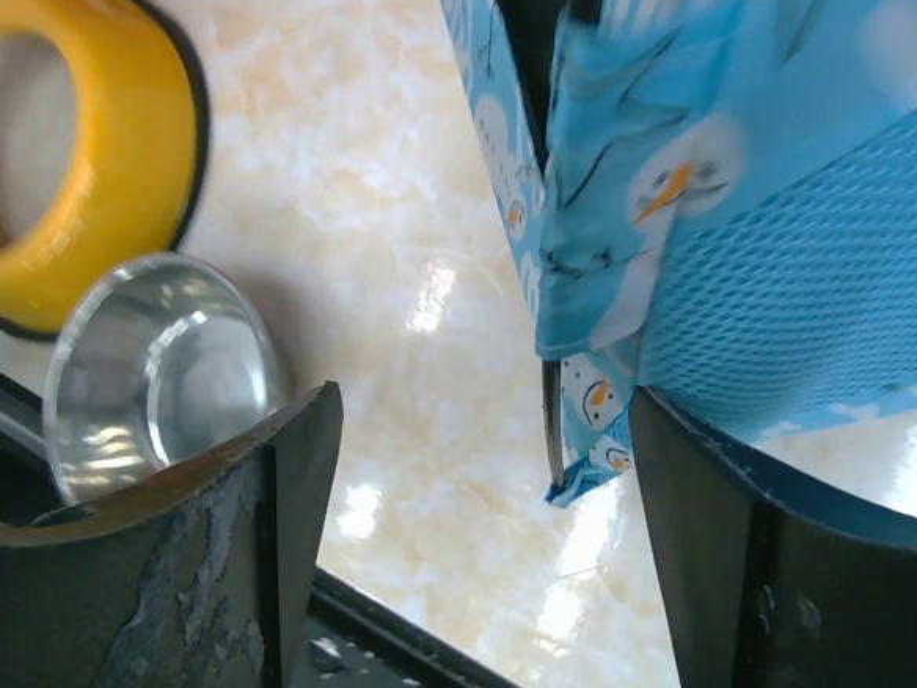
Measured sideways from the fingers, the position of the yellow plastic feeder tray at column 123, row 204 is 19 cm to the left.
In the gripper's forward direction, the gap from the tips to the yellow plastic feeder tray measures 17 cm.
For the fingertips to be even with the round stainless-steel bowl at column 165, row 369, the arm must advance 11 cm.
To line the gripper up with the round stainless-steel bowl, it needs to move 18 cm to the left.
